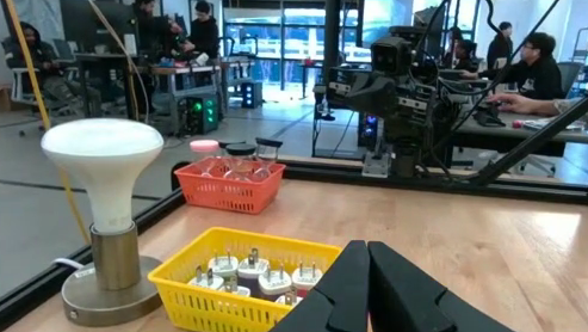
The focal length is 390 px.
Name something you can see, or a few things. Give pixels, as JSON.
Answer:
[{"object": "person", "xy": [537, 66]}]

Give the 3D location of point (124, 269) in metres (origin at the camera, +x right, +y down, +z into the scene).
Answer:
(-0.163, 0.100, 0.384)

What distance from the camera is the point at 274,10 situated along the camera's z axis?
4.426 metres

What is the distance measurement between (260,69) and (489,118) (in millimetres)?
3757

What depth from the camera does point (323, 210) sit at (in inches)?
24.85

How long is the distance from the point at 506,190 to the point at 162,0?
4666 millimetres

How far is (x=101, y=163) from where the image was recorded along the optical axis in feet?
1.082

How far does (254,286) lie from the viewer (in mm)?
379

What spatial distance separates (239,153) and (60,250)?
1.975 meters

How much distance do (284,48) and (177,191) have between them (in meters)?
3.996

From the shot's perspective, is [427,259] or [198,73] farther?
[198,73]

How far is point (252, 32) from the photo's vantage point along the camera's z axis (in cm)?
451.9

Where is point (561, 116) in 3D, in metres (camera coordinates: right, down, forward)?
(0.473, -0.089, 0.645)

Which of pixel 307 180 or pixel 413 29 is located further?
pixel 307 180

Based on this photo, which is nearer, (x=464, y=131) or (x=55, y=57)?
(x=464, y=131)

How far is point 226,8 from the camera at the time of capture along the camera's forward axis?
4.581 m

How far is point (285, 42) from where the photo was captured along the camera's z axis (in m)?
4.396

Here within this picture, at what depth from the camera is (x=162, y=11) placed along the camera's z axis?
4.569 metres
